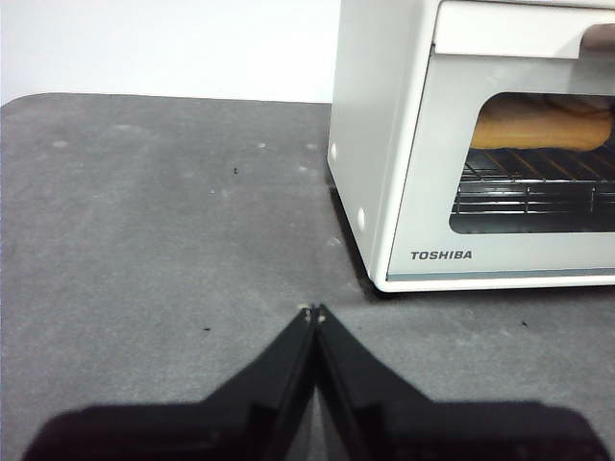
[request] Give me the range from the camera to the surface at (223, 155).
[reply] The surface at (223, 155) is at a depth of 52.4 cm.
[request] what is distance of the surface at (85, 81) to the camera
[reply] The distance from the camera to the surface at (85, 81) comes out to 68.4 cm.
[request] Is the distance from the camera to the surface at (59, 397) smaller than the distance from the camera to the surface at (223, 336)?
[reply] Yes
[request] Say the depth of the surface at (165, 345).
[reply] The camera sees the surface at (165, 345) at a depth of 27.2 cm.
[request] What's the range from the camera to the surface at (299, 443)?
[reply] The surface at (299, 443) appears at a camera distance of 9.7 cm.
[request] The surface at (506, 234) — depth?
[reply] Relative to the camera, the surface at (506, 234) sits at a depth of 28.0 cm.
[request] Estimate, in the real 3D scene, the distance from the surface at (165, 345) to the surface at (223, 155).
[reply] A string stretched from the surface at (165, 345) to the surface at (223, 155) would measure 30.1 cm.
